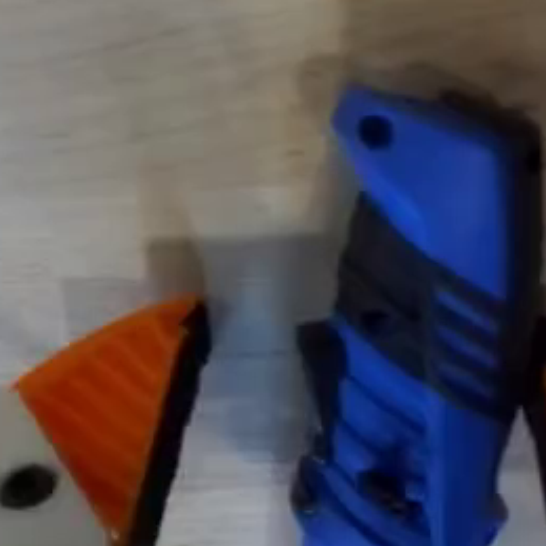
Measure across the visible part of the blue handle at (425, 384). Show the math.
True size ≈ 5.3 cm
Opposite edges: (308, 367), (520, 399)
Size in pixels = sqrt((520 - 308)^2 + (399 - 367)^2) = 214 px
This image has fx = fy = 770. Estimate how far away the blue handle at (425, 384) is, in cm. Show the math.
Distance from the camera = focal length * true size / size in pixels = 770 * 5.3 / 214 = 19.1 cm
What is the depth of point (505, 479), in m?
0.224
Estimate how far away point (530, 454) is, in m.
0.222
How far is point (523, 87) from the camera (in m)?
0.174
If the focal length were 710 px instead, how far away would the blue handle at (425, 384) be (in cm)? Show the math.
Distance from the camera = focal length * true size / size in pixels = 710 * 5.3 / 214 = 17.6 cm
